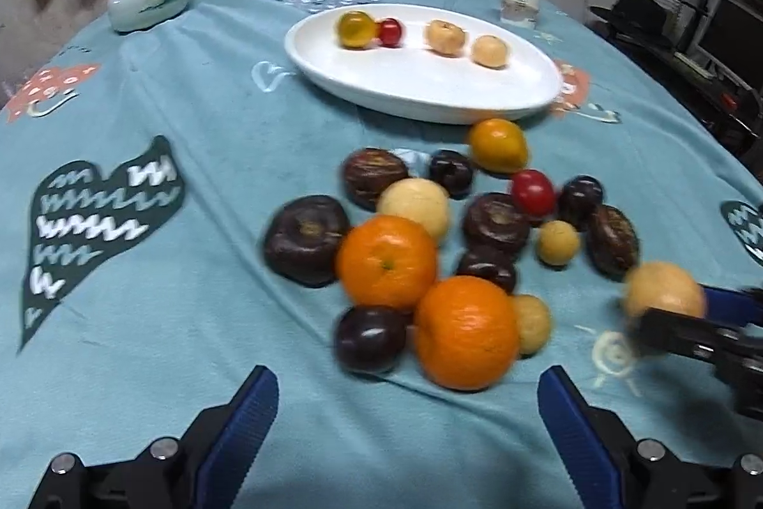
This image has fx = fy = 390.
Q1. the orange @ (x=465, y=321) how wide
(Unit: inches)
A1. I'd say 1.6 in.

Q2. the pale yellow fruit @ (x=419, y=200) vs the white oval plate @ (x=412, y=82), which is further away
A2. Probably the white oval plate.

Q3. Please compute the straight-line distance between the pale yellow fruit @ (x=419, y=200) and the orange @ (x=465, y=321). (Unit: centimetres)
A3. I'd say 7.3 cm.

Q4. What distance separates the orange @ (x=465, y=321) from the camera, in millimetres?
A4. It's about 142 mm away.

